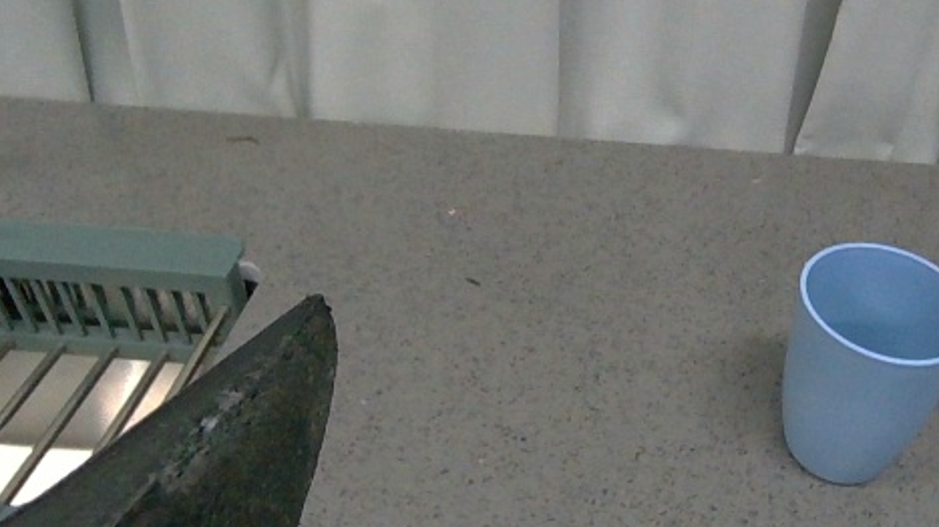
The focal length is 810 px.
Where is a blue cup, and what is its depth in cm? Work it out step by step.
Pixel: (883, 332)
Opposite edges: (856, 484), (898, 250)
Size in pixels = √((898 − 856)² + (484 − 250)²) = 238 px
True size ≈ 11.8 cm
Distance = focal length × true size ÷ size in pixels = 810 × 11.8 ÷ 238 = 40.2 cm
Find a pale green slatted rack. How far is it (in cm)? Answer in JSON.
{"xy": [53, 288], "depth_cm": 49.2}
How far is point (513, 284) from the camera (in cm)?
51.6
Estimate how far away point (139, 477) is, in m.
0.07
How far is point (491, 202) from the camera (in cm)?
59.1
